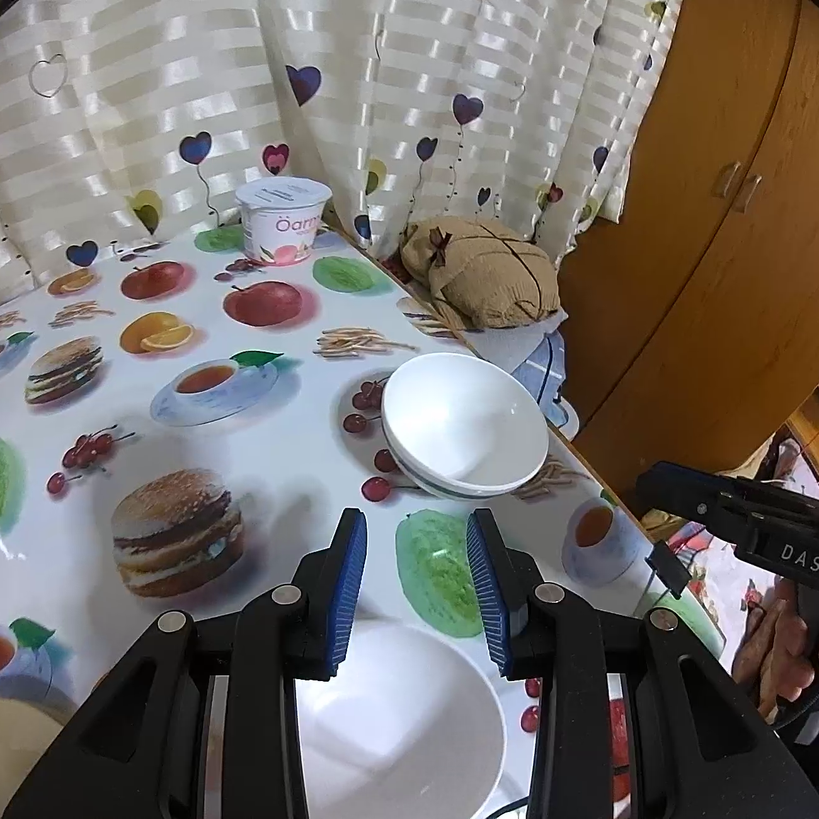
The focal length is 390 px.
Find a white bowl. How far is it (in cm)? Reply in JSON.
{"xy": [459, 419], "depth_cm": 29.7}
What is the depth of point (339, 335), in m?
0.358
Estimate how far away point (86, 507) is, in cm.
19.3
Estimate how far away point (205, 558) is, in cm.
20.3
